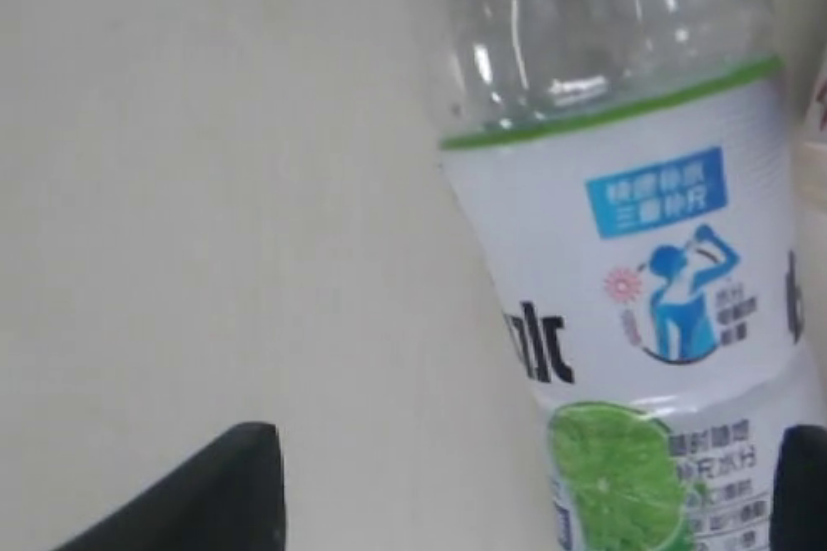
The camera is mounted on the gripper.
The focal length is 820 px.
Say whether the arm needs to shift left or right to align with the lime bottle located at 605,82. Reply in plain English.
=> Aligning the TCP with the lime bottle located at 605,82 requires a shift to the right.
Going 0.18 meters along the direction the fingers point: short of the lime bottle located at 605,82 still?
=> no
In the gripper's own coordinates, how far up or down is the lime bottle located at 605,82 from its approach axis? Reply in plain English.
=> For the arm to point straight at the lime bottle located at 605,82, its up/down shift in the tool frame is 0.042 meters up.
